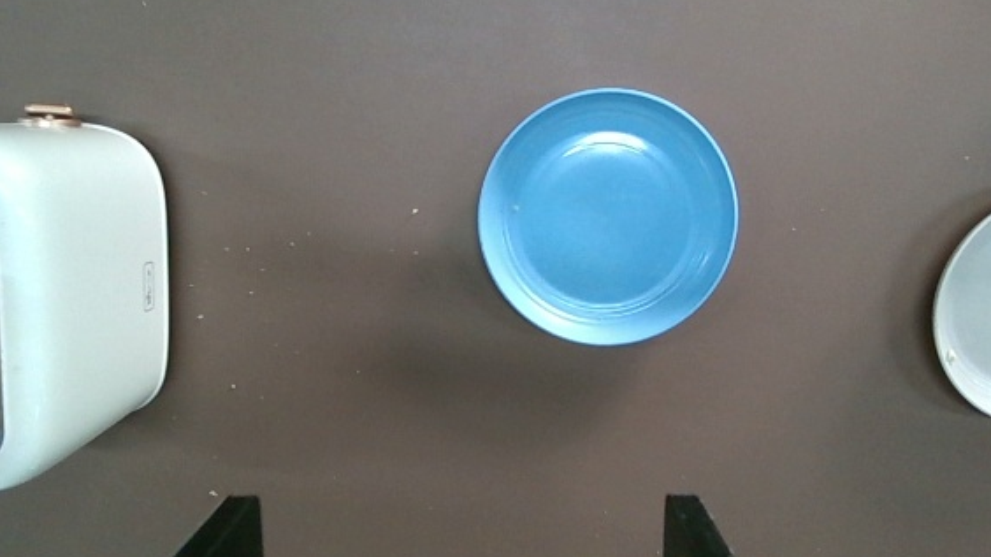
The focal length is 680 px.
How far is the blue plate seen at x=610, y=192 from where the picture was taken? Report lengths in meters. 0.537 meters.
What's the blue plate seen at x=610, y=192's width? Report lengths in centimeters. 19.7 centimeters.
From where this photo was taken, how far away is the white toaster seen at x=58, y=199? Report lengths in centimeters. 40.8 centimeters.
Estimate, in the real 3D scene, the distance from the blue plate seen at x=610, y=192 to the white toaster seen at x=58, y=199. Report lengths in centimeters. 37.6 centimeters.
